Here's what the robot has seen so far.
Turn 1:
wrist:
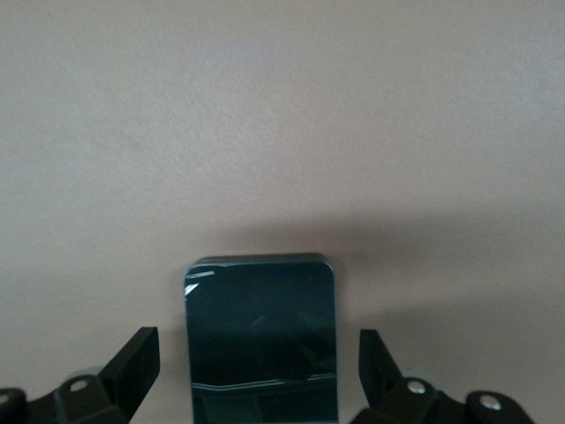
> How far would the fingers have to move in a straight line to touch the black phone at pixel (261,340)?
about 0.003 m
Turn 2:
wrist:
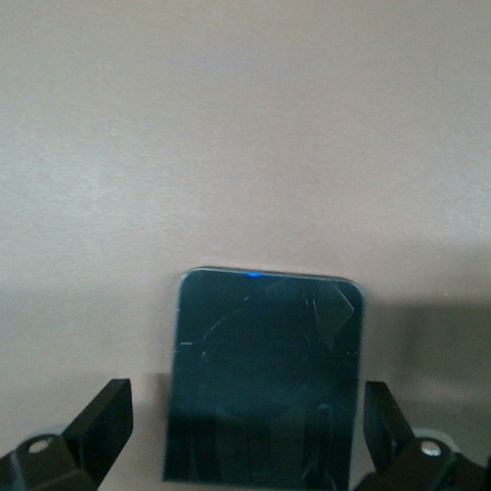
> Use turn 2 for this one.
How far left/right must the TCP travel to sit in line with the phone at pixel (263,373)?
0.005 m to the right
